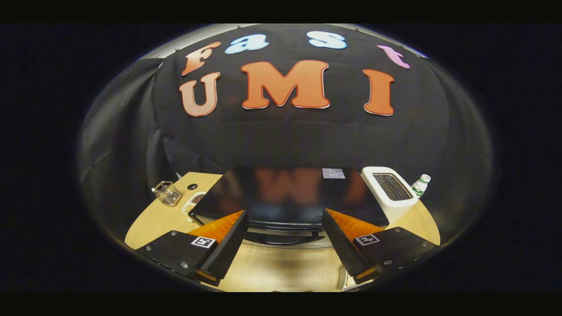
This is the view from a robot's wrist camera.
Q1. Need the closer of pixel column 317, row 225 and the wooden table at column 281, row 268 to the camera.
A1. pixel column 317, row 225

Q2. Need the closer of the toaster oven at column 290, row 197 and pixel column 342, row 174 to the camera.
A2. toaster oven at column 290, row 197

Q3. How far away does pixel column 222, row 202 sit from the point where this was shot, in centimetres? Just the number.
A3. 25.5

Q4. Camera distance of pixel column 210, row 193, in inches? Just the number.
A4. 11.0

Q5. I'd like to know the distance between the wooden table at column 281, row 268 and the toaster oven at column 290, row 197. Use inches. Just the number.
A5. 8.5

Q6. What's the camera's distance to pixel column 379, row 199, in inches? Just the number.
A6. 11.1

